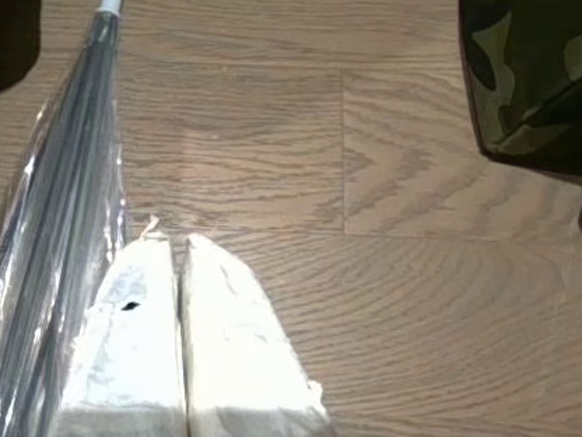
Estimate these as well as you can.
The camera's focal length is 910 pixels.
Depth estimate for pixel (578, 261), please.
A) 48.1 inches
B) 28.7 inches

B)

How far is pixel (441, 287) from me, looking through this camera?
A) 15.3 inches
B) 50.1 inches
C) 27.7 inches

C)

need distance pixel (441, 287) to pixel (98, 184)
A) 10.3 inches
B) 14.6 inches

A)

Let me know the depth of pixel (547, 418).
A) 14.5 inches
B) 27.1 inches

B)

